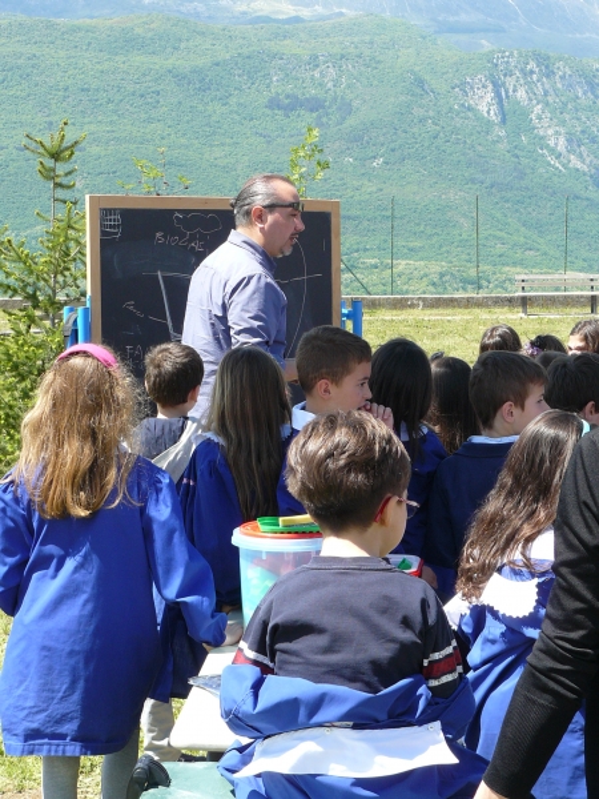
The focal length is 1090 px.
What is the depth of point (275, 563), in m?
2.814
